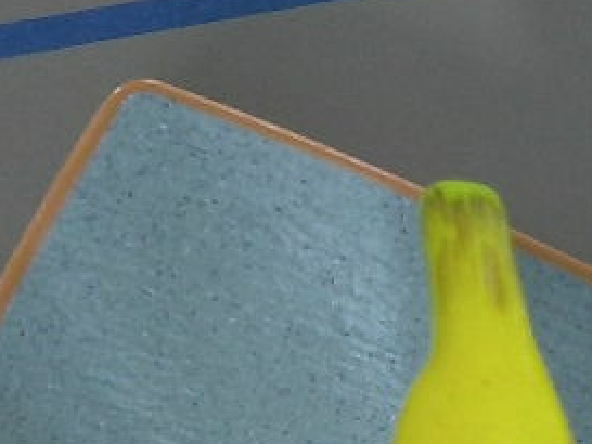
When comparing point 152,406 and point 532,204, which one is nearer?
point 152,406

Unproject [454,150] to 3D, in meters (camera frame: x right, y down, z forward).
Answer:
(0.051, -0.023, 0.320)

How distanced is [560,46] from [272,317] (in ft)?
0.454

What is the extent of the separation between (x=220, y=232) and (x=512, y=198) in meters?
0.112

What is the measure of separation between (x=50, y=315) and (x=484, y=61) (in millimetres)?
156

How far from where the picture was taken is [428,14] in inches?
12.47

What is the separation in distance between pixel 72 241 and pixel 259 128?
0.166ft

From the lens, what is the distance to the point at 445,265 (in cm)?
20.6

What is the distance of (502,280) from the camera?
7.94 inches

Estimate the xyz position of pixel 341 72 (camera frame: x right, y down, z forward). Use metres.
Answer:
(0.014, -0.047, 0.314)

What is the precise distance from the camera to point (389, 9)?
12.40 inches

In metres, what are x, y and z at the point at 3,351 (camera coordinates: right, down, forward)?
(-0.066, 0.029, 0.245)

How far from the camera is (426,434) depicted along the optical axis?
17.7 cm

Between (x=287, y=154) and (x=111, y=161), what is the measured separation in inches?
1.63

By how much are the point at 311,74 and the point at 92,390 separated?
0.116 meters

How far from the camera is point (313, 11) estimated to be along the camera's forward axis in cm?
31.2

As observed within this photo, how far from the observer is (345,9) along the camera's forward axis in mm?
313

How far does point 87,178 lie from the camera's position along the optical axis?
242 mm

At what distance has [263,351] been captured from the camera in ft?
0.858

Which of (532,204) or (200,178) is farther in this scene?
(532,204)

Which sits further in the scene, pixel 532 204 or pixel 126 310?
pixel 532 204
